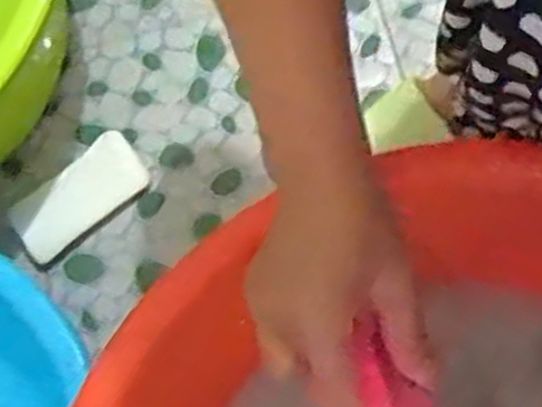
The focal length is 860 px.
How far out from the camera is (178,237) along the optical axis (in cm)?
65.8

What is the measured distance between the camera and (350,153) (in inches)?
16.78

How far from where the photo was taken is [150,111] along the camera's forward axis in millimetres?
683

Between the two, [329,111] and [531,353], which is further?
[531,353]

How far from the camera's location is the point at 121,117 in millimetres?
682

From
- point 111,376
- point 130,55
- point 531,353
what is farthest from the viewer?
point 130,55

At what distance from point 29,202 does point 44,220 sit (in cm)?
1.8

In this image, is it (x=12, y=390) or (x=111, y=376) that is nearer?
(x=111, y=376)

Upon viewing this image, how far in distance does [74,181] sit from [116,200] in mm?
36

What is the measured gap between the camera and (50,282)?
0.645m

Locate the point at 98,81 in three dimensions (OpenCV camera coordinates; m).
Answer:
(-0.139, -0.099, 0.698)

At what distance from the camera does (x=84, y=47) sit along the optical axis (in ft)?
2.306

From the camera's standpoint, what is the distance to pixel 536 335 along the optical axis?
1.851 ft

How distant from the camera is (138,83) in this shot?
0.696 meters

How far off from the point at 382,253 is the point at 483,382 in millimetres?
180

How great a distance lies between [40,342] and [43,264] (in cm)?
5.7

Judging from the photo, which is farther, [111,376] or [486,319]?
[486,319]

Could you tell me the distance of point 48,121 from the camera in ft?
2.231

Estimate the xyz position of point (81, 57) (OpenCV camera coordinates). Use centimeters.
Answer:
(-15.4, -11.9, 70.1)

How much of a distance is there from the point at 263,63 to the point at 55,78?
0.327 meters

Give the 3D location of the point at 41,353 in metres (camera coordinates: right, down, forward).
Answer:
(-0.168, 0.110, 0.643)

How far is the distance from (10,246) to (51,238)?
30 mm

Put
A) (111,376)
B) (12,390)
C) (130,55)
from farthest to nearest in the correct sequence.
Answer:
(130,55)
(12,390)
(111,376)
